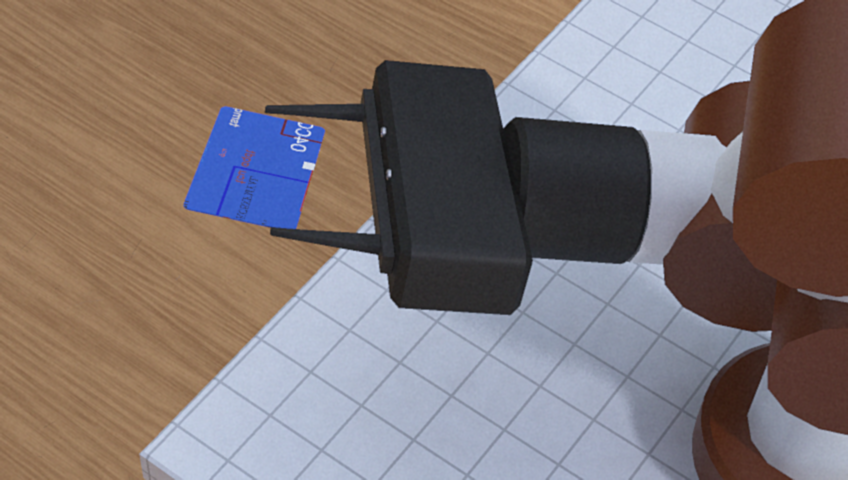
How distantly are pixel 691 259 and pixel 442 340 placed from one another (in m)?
0.178

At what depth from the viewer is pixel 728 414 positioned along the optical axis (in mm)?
885

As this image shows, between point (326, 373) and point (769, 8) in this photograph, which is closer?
point (326, 373)

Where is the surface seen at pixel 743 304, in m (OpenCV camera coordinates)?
(0.163, 0.033, 0.846)

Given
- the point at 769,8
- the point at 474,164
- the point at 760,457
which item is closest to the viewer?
the point at 474,164

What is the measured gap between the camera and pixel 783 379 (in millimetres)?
771

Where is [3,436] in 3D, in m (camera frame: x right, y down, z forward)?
(-0.459, 0.214, 1.808)

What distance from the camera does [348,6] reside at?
2.235m

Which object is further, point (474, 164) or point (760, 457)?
point (760, 457)

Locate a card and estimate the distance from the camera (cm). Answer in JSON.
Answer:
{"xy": [255, 169], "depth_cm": 80.6}

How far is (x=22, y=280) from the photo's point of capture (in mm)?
1935

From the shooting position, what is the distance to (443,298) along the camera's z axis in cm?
77.1

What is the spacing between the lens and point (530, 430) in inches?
35.96

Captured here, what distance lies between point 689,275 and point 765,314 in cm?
4.7

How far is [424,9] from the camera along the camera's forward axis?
223.9cm

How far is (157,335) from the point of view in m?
1.898

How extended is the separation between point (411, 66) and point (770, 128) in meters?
0.240

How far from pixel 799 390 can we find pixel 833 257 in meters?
0.101
